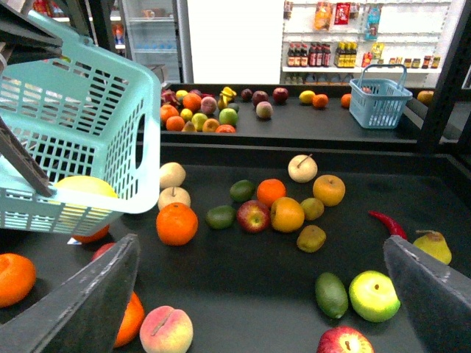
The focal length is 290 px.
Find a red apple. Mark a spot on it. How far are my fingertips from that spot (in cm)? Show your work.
Where the fingertips would meet: pixel (258, 245), depth ≈ 10.0 cm
Red apple: pixel (252, 215), depth ≈ 70.4 cm
Ahead = object depth − fingertip depth = 70.4 − 10.0 = 60.4 cm
Right of the fingertips ≈ 3.3 cm
Down from the fingertips ≈ 6.2 cm
Straight-line distance = √(ahead² + right² + down²) = √(60.4² + 3.3² + 6.2²) = 60.8 cm
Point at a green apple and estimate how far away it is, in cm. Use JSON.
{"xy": [372, 292], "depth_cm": 51.5}
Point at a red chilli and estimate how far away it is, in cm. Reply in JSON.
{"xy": [394, 228], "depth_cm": 69.8}
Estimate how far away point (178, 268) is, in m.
0.637
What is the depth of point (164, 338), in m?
0.430
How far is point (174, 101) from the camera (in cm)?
160.5
